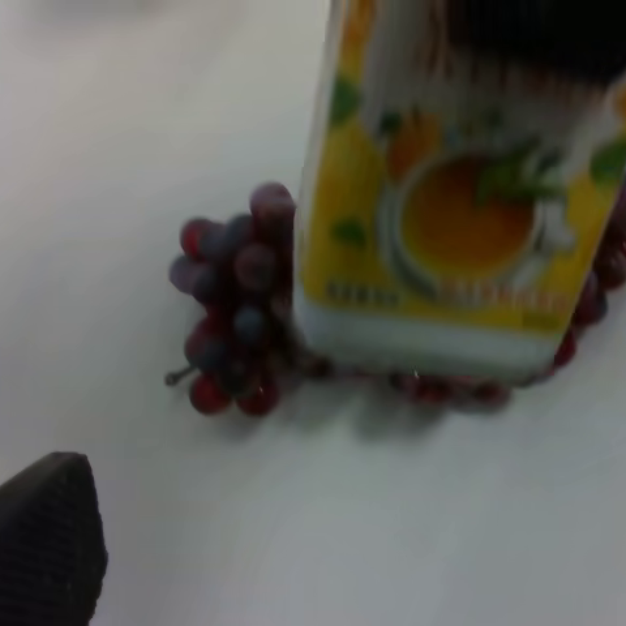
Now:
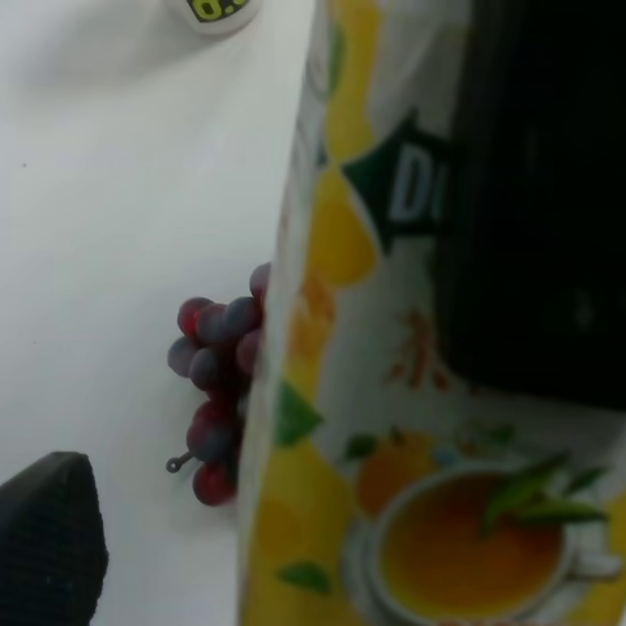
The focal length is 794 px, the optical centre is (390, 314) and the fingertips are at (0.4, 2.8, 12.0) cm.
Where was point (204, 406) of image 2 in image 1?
[202, 319]
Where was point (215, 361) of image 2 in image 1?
[215, 276]
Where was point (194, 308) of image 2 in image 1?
[194, 227]
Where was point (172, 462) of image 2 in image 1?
[170, 376]
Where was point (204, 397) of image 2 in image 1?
[202, 317]
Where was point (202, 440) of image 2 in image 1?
[200, 350]
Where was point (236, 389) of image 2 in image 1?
[233, 304]
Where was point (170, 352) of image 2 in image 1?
[171, 268]
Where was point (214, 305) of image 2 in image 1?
[213, 224]
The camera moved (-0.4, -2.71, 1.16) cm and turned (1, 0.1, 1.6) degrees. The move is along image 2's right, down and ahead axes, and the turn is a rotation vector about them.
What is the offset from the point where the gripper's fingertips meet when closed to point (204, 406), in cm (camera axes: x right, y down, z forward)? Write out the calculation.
Same point in image 1: (202, 319)
Lens distortion: small
Corrected for the turn = (202, 319) rotated by (-1, -0.1, -1.6) degrees = (201, 338)
Shift in y = 338 - 406 = -68 px
Pixels from centre = 338 - 314 = 24 px
Depth = (focal length * move down - pixels from centre * move ahead) / shift = (794 * (-2.71) - 24 * 1.16) / (-68) = (-2151.74 - 27.84) / (-68) = -2179.58 / (-68) = 32.1 cm
Right of the camera = (x - centre x) * depth / focal length = (204 - 390) * 32.1 / 794 = -7.5 cm
Down from the camera = (y - centre y) * depth / focal length = (406 - 314) * 32.1 / 794 = 3.7 cm
From the fingertips = (right, down, depth) - fingertips = (-7.5, 3.7, 32.1) - (0.4, 2.8, 12.0) = (-7.9, 0.9, 20.1) cm
Between the fingers? no
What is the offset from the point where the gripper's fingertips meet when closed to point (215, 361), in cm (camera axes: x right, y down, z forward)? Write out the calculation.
Same point in image 1: (215, 276)
Lens distortion: small
Corrected for the turn = (215, 276) rotated by (-1, -0.1, -1.6) degrees = (213, 295)
Shift in y = 295 - 361 = -66 px
Pixels from centre = 295 - 314 = -19 px
Depth = (focal length * move down - pixels from centre * move ahead) / shift = (794 * (-2.71) - (-19) * 1.16) / (-66) = (-2151.74 - (-22.04)) / (-66) = -2129.7 / (-66) = 32.3 cm
Right of the camera = (x - centre x) * depth / focal length = (215 - 390) * 32.3 / 794 = -7.1 cm
Down from the camera = (y - centre y) * depth / focal length = (361 - 314) * 32.3 / 794 = 1.9 cm
From the fingertips = (right, down, depth) - fingertips = (-7.1, 1.9, 32.3) - (0.4, 2.8, 12.0) = (-7.5, -0.9, 20.3) cm
Between the fingers? no
